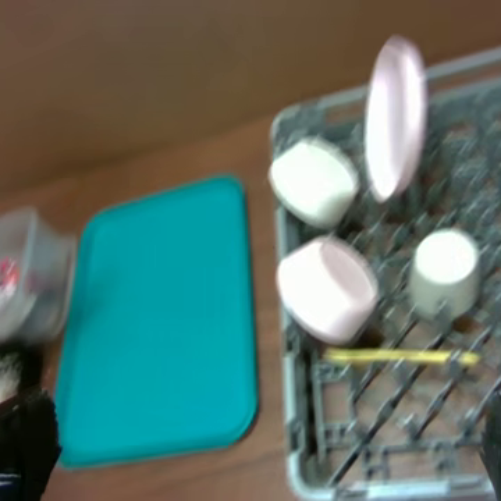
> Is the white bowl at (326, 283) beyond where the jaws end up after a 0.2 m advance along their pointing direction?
yes
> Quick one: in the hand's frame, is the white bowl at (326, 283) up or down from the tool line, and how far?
down: 0.148 m
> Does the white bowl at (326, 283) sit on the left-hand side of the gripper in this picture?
no
